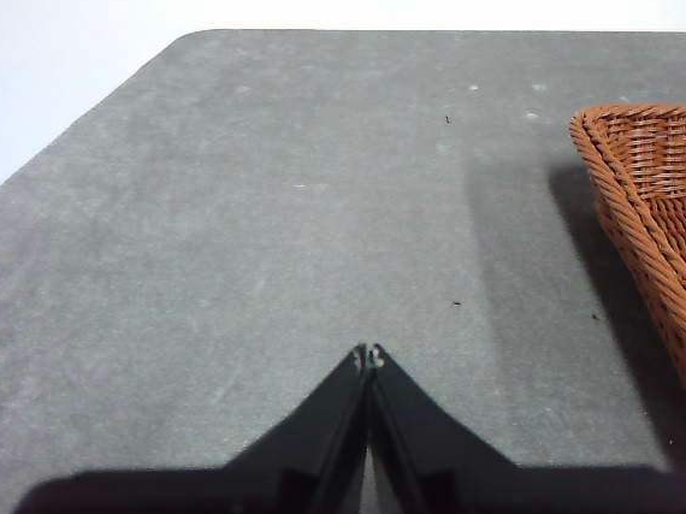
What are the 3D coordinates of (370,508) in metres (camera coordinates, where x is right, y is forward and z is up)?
(0.011, 0.214, -0.098)

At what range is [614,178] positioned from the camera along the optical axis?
0.283 m

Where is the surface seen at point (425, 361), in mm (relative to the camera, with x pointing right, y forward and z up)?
(41, 270, -52)

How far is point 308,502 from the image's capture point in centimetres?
6.8

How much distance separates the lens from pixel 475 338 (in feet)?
0.921

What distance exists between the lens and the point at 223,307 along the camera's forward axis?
0.306 meters

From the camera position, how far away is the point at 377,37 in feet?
2.256

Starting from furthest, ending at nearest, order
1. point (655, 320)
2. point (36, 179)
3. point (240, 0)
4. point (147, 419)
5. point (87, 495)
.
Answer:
point (240, 0), point (36, 179), point (655, 320), point (147, 419), point (87, 495)

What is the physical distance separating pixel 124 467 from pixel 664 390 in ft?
0.794

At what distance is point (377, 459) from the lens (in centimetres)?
11.1

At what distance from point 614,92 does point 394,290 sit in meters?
0.369

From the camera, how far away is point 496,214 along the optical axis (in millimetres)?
368

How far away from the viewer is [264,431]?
0.243 meters

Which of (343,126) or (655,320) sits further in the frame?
(343,126)

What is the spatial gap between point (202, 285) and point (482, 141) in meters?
0.265

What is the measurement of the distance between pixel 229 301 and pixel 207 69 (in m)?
0.401

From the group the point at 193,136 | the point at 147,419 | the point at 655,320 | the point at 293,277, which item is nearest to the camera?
the point at 147,419

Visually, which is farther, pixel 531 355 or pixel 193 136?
pixel 193 136

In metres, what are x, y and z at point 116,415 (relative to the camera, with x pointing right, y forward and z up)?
(-0.102, 0.253, -0.072)

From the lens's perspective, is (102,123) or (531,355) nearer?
(531,355)

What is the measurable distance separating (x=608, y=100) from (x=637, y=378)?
34.9 centimetres

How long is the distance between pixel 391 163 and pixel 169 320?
21.5cm

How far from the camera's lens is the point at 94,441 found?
0.243 meters
